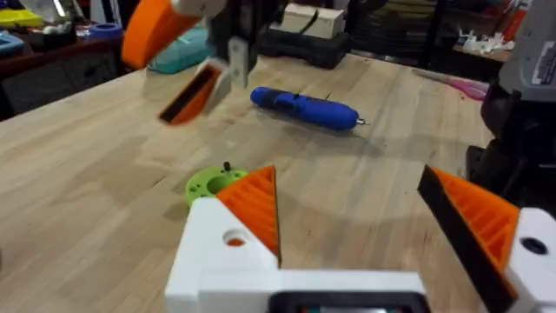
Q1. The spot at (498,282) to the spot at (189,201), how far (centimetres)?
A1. 32.2 centimetres

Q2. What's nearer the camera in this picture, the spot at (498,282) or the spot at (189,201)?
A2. The spot at (498,282)

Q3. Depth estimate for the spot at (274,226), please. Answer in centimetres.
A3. 11.9 centimetres

